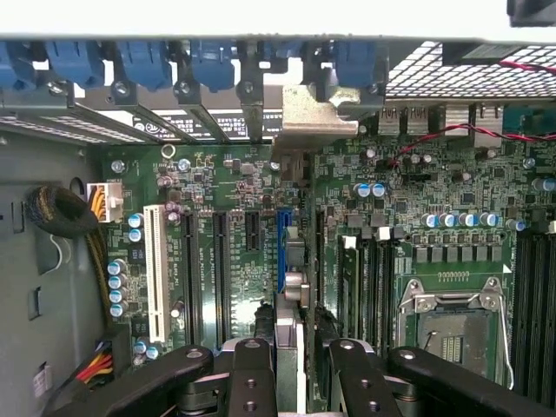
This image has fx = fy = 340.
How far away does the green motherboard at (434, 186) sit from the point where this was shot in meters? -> 0.227 meters
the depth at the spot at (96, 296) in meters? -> 0.218 meters
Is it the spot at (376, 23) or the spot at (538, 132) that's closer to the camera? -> the spot at (376, 23)
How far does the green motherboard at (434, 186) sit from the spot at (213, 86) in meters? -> 0.176 meters
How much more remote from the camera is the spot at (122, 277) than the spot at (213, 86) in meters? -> 0.114 meters
